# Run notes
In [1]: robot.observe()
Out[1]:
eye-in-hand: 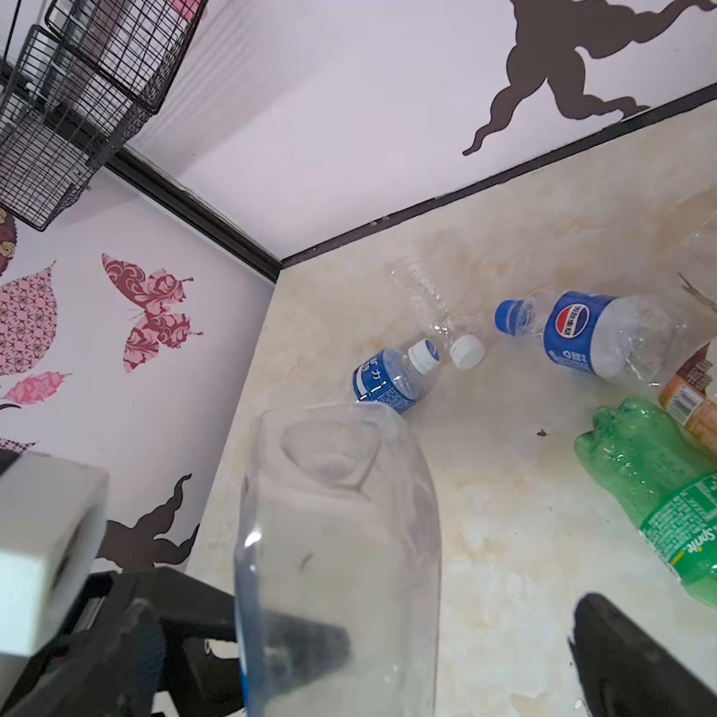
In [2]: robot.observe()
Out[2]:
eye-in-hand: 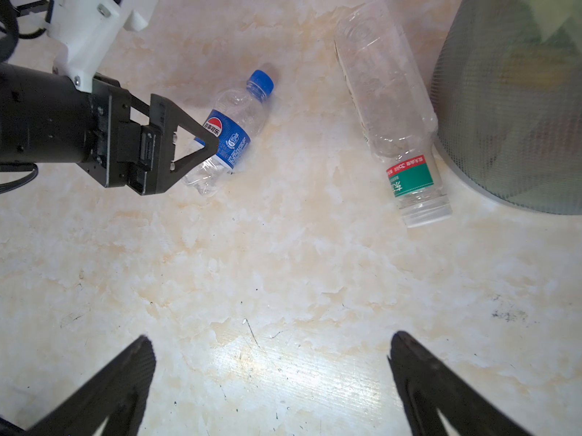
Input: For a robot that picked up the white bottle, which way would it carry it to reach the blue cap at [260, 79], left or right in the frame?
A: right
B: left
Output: B
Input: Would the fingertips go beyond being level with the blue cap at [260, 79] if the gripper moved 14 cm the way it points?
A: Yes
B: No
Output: B
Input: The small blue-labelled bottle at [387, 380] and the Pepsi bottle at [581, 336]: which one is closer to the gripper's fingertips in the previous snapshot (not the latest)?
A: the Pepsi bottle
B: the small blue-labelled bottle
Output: A
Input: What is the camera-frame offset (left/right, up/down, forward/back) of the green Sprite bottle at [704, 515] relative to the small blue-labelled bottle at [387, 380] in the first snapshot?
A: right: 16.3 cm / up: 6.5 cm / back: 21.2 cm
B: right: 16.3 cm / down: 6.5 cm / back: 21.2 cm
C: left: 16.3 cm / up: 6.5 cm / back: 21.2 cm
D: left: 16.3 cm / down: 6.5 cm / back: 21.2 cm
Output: B
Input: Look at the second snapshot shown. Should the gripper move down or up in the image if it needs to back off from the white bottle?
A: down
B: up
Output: A
